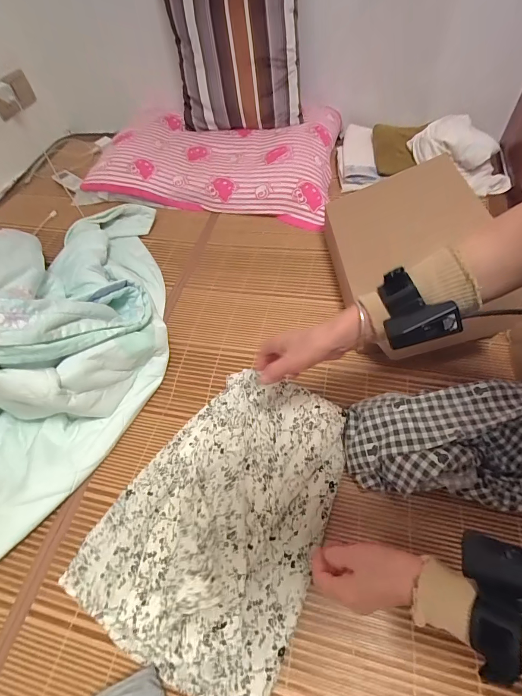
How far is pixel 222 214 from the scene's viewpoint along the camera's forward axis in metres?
0.941

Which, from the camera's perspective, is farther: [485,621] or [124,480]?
[124,480]

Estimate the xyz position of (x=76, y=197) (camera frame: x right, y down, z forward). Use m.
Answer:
(-0.523, -0.427, 0.980)

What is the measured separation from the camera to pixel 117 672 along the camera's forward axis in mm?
427

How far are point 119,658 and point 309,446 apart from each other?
359 mm

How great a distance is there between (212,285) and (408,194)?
48.9 cm

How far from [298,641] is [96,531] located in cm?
30.7

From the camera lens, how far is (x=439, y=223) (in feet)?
2.806

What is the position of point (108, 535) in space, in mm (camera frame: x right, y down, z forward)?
(-216, 267, 490)

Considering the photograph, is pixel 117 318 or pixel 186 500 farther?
pixel 117 318

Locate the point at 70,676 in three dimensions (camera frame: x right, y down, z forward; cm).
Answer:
(-23.9, 41.3, 43.3)

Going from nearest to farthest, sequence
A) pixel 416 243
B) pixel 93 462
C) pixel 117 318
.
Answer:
1. pixel 93 462
2. pixel 117 318
3. pixel 416 243

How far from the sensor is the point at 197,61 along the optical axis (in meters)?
0.899

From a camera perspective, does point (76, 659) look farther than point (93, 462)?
No

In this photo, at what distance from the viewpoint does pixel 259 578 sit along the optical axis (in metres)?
0.457

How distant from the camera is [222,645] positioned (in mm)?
402

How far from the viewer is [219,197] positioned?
0.931m

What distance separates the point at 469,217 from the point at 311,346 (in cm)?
72.0

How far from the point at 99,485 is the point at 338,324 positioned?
468 mm

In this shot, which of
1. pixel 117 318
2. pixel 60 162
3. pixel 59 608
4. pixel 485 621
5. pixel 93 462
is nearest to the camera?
pixel 485 621

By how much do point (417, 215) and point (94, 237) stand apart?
0.759 meters

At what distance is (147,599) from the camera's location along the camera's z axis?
0.430 m

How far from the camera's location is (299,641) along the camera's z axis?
0.427 metres
